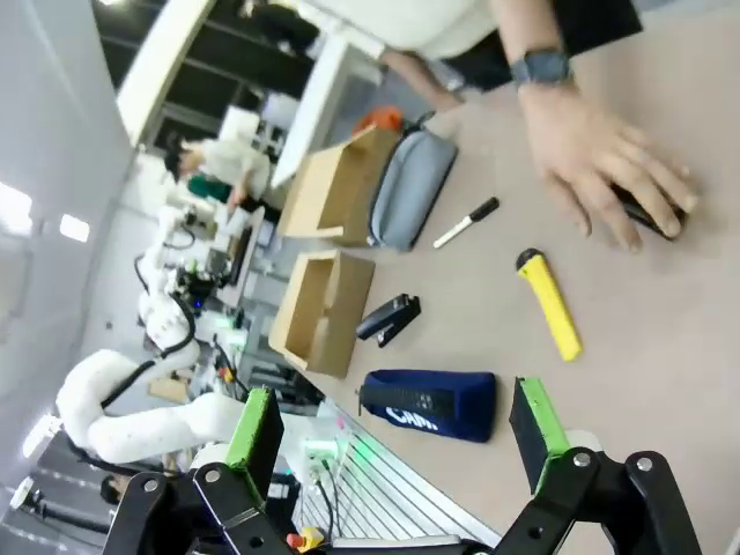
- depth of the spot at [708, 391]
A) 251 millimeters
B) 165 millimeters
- A
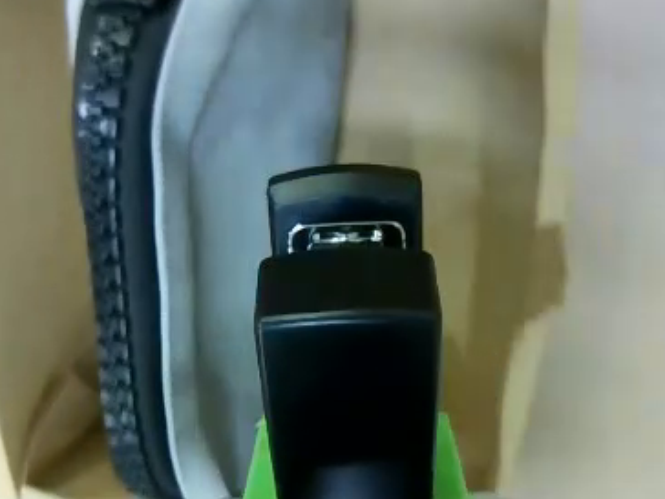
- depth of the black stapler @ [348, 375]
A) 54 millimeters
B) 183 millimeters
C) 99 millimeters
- C
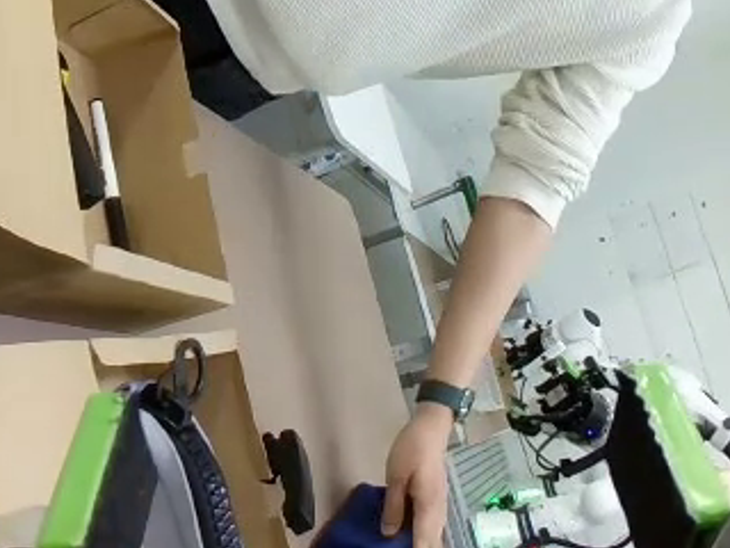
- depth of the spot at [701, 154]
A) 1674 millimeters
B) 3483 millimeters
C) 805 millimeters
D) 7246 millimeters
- B
